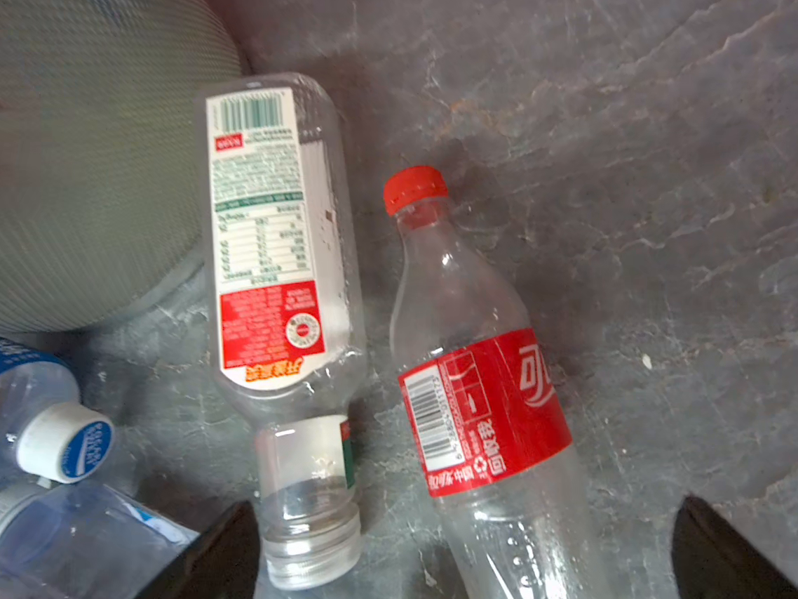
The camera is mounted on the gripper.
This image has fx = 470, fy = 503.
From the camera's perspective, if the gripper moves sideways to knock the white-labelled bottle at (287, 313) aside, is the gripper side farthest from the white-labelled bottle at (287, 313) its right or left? right
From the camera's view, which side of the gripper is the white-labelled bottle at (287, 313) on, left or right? left
